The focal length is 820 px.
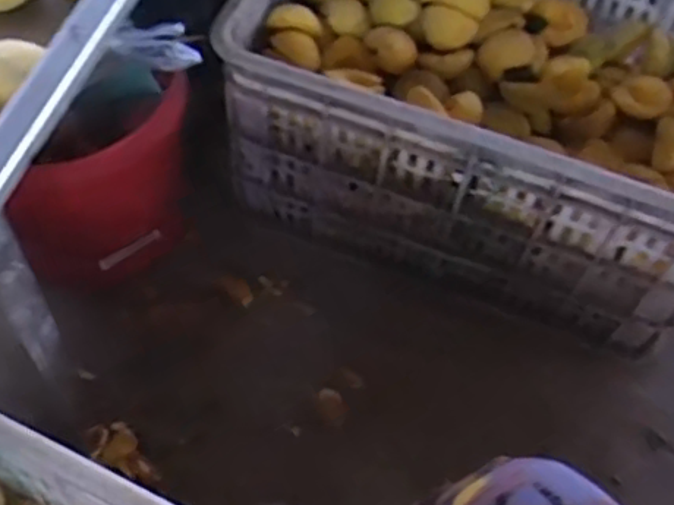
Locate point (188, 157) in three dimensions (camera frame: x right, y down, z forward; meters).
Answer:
(-0.159, -0.102, 0.869)

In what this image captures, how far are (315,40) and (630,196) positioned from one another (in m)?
0.35

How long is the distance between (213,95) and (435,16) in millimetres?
255

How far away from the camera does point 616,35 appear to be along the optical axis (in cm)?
91.6

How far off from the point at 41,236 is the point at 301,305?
11.50 inches

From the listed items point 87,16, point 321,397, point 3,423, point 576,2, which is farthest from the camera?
point 576,2

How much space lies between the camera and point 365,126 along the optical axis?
0.76 m

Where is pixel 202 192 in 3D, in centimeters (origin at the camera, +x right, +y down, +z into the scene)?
(-14.6, -6.5, 88.6)

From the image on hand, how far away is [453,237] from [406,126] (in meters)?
0.17

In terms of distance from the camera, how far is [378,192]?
0.85m

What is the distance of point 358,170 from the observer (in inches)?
32.73

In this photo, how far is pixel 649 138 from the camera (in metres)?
0.89

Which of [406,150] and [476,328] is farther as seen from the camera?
[476,328]

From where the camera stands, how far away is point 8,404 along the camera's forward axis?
0.65m

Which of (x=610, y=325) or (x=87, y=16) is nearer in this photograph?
(x=87, y=16)

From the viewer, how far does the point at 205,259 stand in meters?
0.89

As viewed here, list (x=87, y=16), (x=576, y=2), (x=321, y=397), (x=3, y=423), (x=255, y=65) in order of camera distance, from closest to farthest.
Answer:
(x=87, y=16), (x=3, y=423), (x=255, y=65), (x=321, y=397), (x=576, y=2)

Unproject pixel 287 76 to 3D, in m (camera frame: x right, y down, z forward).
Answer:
(-0.044, -0.157, 0.728)

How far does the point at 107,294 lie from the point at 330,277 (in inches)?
9.82

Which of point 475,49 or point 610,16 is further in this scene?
point 610,16

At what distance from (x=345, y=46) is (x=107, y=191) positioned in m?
0.29

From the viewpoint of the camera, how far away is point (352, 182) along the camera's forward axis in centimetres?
85.6

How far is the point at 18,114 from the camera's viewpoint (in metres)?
0.46
